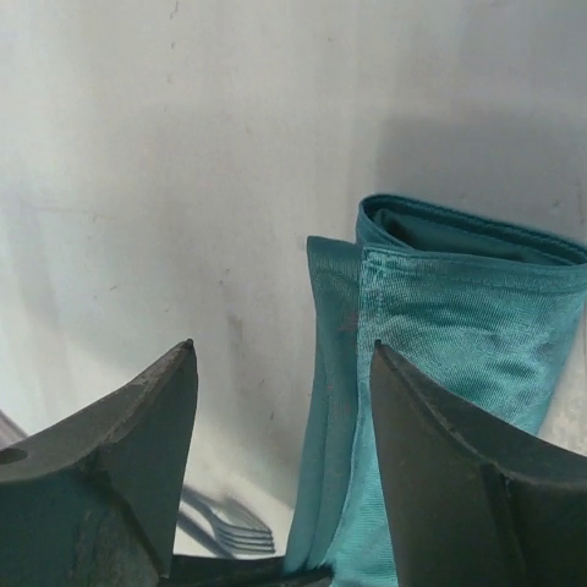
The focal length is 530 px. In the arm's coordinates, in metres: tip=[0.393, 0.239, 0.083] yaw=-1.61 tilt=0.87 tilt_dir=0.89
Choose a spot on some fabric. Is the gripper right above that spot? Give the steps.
Fabric: pixel (457, 286)
Spot straight below the gripper: (346, 319)
Error right in the picture ≈ 0.031 m
Error up in the picture ≈ 0.018 m
Picture right, in the arm's axes = (cos(yaw), sin(yaw)) = (cos(-1.61), sin(-1.61)) = (-0.039, -0.999)
Picture up, in the arm's axes = (-sin(yaw), cos(yaw)) = (0.999, -0.039)
Move = error right · picture right + error up · picture up = 0.031 · (-0.039, -0.999) + 0.018 · (0.999, -0.039) = (0.017, -0.032) m
Target = tip + move = (0.393, 0.239) + (0.017, -0.032) = (0.410, 0.207) m
Distance to move = √(0.017² + (-0.032)²) = 0.036 m
Lined up (within 0.02 m)? 0.036 ≥ 0.02, so no
